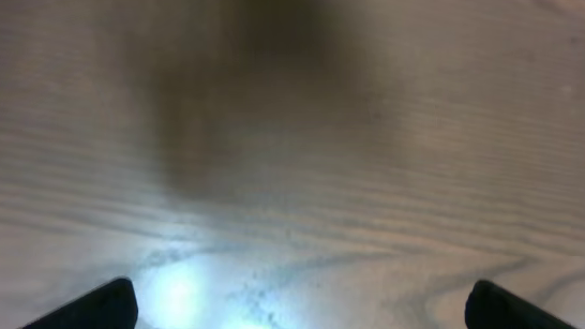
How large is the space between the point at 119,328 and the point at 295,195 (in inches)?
5.39

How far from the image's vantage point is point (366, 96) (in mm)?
223

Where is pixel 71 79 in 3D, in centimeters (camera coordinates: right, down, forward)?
(-11.9, -4.6, 19.0)

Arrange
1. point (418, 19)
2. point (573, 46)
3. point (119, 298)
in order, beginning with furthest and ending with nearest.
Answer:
point (573, 46)
point (418, 19)
point (119, 298)

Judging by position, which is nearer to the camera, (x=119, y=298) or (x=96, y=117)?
(x=119, y=298)

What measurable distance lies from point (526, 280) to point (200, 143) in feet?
0.83

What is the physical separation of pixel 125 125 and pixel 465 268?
24.1 centimetres

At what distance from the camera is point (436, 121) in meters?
0.23

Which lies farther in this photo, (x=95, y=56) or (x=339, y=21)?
(x=339, y=21)

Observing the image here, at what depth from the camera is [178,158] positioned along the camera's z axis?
0.20m

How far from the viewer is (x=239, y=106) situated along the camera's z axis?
0.682 feet

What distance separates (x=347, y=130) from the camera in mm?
221

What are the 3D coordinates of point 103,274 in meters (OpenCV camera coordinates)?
(-0.108, 0.063, 0.196)

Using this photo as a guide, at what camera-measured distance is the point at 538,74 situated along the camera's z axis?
248 mm

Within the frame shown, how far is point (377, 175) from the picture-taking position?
226 mm

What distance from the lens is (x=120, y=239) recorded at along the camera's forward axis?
0.20 metres

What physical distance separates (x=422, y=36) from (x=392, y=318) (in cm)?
19.0

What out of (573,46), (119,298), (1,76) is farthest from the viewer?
(573,46)

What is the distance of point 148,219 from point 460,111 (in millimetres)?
212

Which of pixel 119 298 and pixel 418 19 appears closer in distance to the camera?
pixel 119 298

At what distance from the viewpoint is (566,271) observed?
259mm

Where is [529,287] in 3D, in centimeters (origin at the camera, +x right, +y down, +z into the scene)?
(17.9, 9.3, 25.3)

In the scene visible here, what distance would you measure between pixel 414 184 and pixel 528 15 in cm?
14.7
